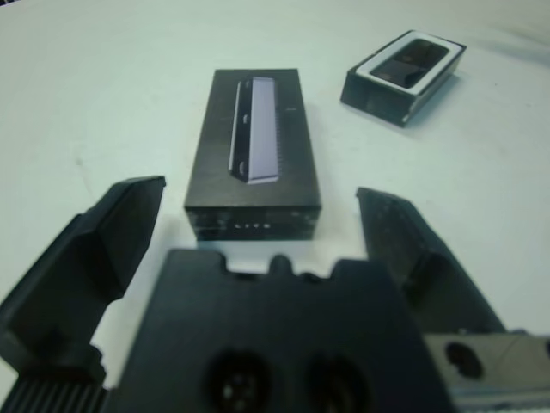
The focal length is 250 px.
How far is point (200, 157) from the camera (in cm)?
11.3
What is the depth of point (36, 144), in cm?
16.0
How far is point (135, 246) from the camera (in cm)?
9.1
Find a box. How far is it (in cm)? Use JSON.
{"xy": [253, 189], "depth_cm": 10.1}
